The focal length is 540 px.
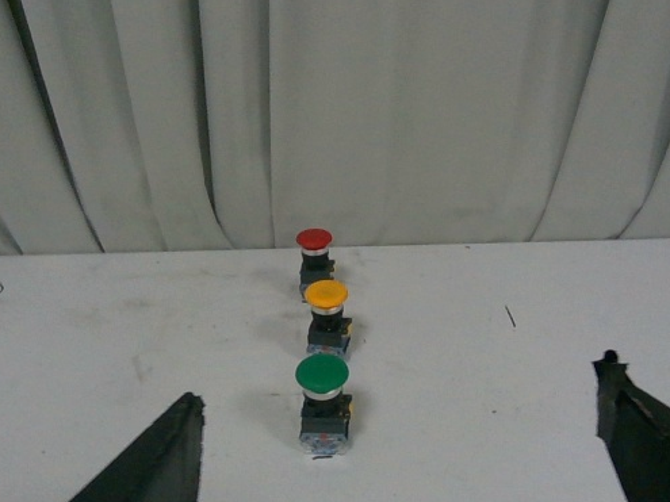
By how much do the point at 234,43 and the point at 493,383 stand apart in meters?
0.413

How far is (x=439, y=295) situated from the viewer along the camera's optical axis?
605 mm

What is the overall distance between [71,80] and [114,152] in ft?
0.289

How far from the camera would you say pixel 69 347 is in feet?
1.791

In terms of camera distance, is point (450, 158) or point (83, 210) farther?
point (83, 210)

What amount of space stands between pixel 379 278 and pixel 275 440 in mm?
266

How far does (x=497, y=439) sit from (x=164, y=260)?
18.49 inches

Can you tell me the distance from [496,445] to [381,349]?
14.7 centimetres

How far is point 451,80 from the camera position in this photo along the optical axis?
0.580 metres

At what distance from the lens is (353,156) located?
63.0 cm

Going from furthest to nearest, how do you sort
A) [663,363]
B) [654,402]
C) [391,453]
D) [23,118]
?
[23,118] > [663,363] > [391,453] > [654,402]

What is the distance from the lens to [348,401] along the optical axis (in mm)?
408

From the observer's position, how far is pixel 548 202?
0.666 meters

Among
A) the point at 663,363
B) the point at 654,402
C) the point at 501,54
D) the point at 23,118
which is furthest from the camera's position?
the point at 23,118

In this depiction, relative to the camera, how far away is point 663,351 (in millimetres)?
510

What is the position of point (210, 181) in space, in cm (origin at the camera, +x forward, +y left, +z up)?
(65.6, 15.0, 8.3)

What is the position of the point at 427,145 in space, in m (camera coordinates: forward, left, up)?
(0.623, -0.105, 0.120)

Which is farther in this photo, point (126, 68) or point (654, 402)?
point (126, 68)

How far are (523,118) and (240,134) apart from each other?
316 mm

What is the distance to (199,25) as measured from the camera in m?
0.560

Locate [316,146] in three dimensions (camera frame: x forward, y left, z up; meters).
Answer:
(0.621, 0.022, 0.118)

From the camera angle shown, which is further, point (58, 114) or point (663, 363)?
point (58, 114)

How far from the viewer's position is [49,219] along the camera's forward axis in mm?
688
